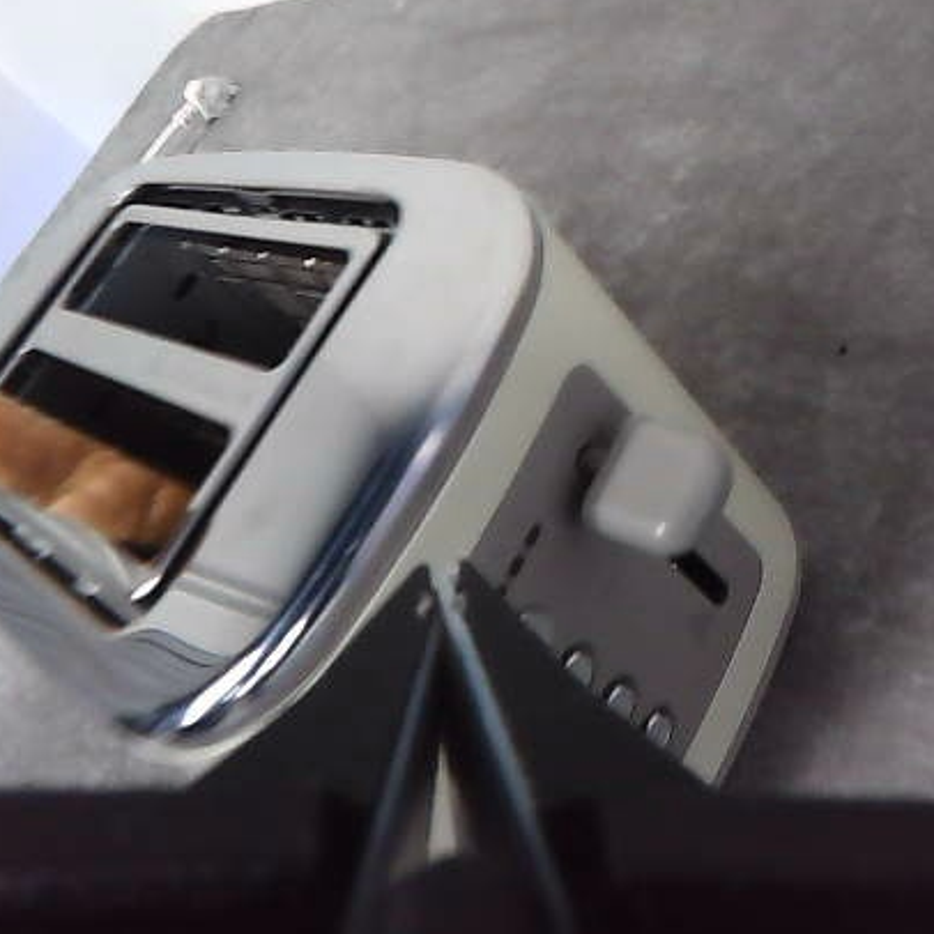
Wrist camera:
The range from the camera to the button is 0.220 m.
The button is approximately 0.026 m in width.
